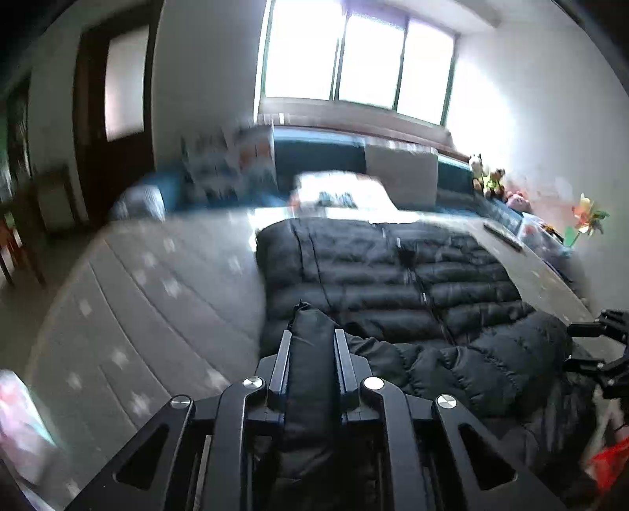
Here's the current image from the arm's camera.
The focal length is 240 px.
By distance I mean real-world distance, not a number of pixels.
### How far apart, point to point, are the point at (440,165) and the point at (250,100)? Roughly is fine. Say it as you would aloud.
One thousand five hundred forty-one millimetres

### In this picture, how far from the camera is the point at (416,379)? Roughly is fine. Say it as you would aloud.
One hundred fifty-nine millimetres

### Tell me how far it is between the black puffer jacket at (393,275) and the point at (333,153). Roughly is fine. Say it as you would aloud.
One thousand four hundred forty-seven millimetres

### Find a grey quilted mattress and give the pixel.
(157,295)

